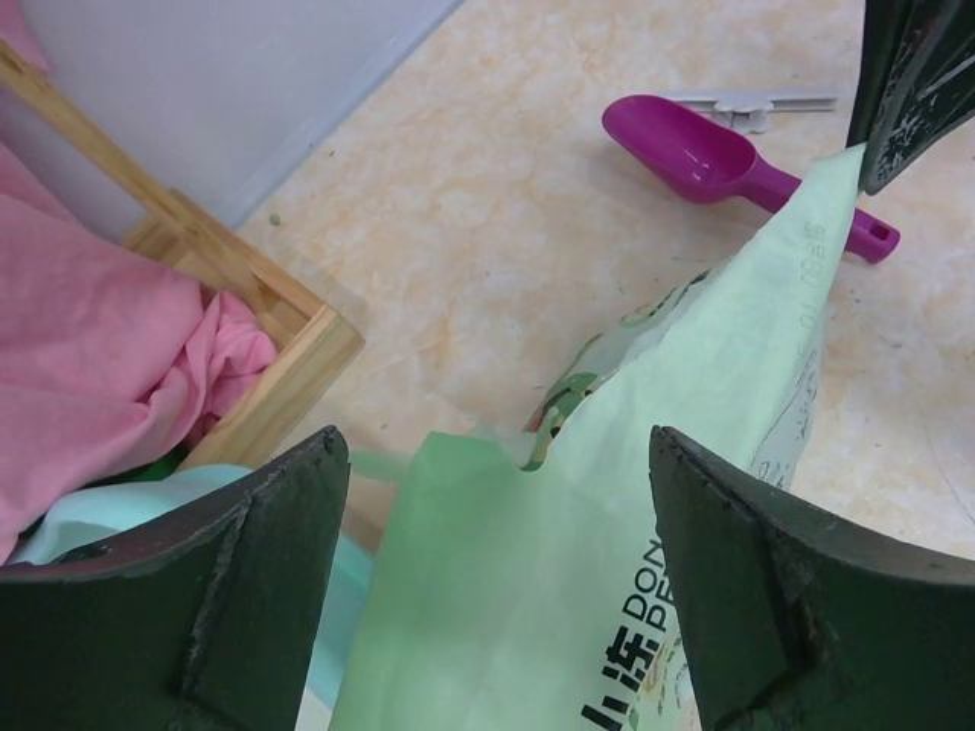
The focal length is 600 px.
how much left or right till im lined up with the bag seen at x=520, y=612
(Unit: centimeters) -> 0.6 centimeters right
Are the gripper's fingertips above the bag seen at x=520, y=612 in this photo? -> Yes
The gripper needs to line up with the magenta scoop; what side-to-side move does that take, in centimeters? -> 15.8 centimeters right
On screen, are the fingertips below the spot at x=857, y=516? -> No
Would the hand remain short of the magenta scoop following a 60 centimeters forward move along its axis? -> No
